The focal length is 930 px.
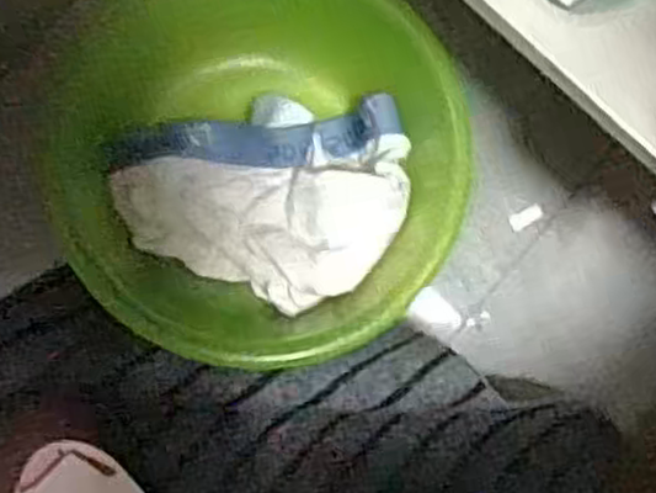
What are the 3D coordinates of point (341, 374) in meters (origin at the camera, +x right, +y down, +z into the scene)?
(0.009, 0.088, 0.640)

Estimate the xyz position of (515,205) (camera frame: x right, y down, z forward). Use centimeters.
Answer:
(15.0, -3.3, 74.7)

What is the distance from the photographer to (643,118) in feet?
1.497

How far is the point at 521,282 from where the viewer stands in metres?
0.743

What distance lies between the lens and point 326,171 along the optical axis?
64.8 centimetres

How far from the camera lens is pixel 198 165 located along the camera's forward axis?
65.9cm

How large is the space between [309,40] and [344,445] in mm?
325

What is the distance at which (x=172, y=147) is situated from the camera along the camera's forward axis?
2.186 feet

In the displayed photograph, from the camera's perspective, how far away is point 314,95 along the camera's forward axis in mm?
720

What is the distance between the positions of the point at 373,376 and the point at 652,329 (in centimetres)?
26.1

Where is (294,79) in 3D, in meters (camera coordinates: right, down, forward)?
(-0.026, -0.130, 0.719)

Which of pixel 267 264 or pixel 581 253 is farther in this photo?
pixel 581 253

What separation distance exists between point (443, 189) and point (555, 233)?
0.494ft

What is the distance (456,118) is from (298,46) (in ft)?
0.607

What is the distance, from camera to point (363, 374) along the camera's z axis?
639 millimetres

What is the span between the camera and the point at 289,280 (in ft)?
2.152

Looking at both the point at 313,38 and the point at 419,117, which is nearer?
the point at 419,117

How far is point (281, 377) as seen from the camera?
0.647 m

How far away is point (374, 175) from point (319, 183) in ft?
0.133

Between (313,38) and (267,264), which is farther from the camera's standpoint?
(313,38)

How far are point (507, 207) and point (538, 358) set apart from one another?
122 mm
